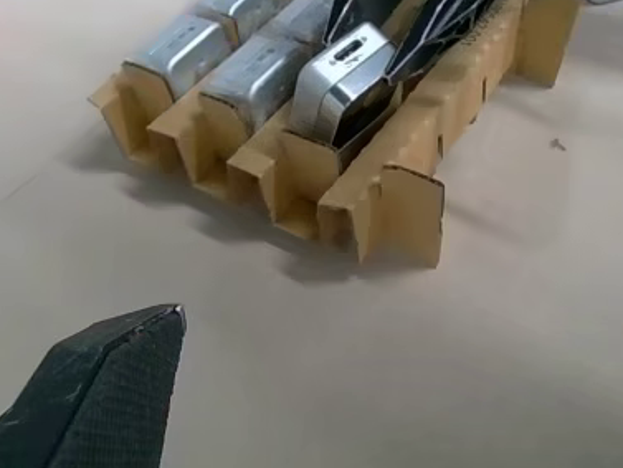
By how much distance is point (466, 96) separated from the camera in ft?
0.96

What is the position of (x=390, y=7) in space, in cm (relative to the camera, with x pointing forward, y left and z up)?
(30.3, -3.7, 10.3)

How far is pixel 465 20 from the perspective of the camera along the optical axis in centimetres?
27.4

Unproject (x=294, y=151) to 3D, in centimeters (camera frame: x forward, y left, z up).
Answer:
(26.5, 0.6, 3.3)

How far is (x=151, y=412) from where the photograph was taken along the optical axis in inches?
3.43

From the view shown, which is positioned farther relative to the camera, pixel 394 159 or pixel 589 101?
pixel 589 101

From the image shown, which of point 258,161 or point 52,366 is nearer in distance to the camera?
point 52,366

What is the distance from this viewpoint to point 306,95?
255 mm

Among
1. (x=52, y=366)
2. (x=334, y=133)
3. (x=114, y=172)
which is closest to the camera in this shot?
(x=52, y=366)

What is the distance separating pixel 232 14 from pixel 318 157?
0.10 metres

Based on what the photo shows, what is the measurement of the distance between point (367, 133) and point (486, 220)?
0.06 meters

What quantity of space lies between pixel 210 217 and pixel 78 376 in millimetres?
222

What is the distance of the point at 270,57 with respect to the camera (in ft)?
0.95

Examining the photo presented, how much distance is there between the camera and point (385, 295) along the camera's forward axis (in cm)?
25.5

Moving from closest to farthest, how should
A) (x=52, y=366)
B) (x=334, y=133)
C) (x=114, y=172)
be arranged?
1. (x=52, y=366)
2. (x=334, y=133)
3. (x=114, y=172)

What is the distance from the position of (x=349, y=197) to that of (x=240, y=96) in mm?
68

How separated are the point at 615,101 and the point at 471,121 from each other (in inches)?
2.93

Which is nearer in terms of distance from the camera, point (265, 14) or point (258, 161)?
point (258, 161)

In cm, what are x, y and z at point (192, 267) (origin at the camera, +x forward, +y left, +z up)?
(27.3, 4.9, -1.4)

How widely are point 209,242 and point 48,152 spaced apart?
0.11m

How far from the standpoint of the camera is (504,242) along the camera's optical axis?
26.7 centimetres

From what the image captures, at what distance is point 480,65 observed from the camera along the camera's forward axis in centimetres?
29.2

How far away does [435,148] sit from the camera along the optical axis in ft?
0.94
